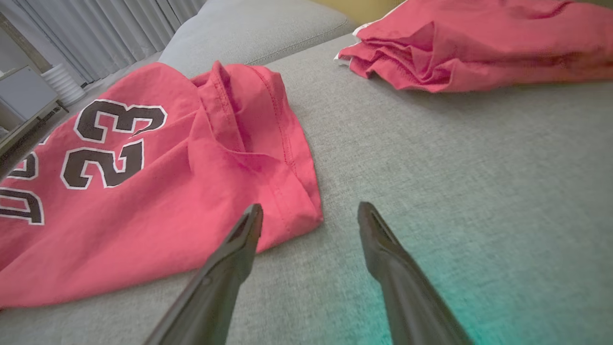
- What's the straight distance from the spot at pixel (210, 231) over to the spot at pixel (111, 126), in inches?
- About 7.0 in.
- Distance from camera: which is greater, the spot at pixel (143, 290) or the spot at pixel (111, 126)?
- The spot at pixel (111, 126).
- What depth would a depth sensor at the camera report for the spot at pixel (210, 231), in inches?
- About 5.1 in.
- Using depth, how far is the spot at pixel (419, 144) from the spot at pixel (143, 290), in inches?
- About 7.0 in.
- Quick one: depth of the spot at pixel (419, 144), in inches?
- About 5.5 in.
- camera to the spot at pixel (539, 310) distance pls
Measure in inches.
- About 3.3 in.
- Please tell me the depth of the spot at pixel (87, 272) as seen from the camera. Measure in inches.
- About 5.2 in.
